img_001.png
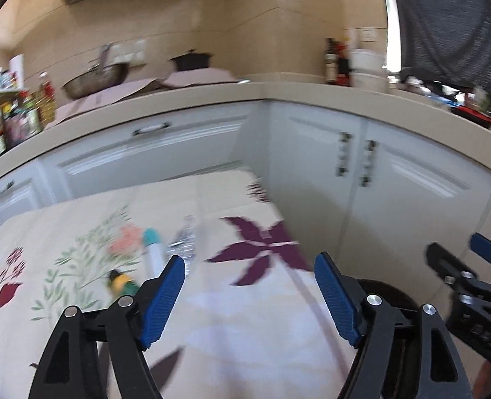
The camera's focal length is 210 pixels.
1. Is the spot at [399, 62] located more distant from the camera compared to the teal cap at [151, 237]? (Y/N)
Y
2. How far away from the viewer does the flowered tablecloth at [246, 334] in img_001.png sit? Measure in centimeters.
14.9
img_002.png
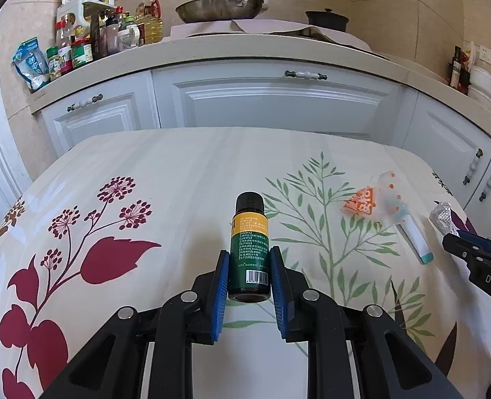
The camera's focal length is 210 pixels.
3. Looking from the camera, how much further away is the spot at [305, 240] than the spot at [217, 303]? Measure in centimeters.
9.9
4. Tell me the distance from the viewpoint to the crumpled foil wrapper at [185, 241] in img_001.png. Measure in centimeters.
25.0
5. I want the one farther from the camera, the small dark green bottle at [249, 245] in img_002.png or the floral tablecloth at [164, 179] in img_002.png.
floral tablecloth
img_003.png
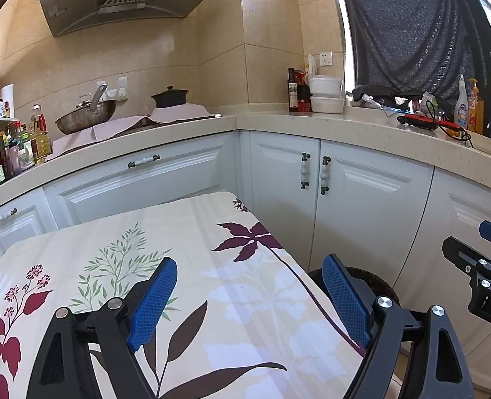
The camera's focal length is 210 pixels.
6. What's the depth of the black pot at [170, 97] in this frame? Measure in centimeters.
87.5
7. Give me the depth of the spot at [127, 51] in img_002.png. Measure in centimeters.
34.7
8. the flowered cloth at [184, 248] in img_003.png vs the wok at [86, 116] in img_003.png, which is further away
wok
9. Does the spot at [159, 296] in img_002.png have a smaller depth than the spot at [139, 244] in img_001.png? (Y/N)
Y
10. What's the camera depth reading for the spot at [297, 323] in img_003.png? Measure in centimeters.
19.7
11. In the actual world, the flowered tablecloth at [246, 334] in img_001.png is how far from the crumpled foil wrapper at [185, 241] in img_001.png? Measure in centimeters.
13.9
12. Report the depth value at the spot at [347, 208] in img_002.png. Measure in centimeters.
20.2
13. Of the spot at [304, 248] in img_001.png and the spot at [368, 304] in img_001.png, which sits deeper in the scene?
spot at [304, 248] in img_001.png
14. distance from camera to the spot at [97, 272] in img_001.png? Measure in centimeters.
20.3
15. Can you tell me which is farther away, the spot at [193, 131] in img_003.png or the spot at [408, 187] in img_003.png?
spot at [193, 131] in img_003.png
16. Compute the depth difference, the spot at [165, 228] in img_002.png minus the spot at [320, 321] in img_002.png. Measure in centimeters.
12.5
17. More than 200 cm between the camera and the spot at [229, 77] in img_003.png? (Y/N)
N
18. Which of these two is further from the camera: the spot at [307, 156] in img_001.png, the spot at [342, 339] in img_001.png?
spot at [307, 156] in img_001.png
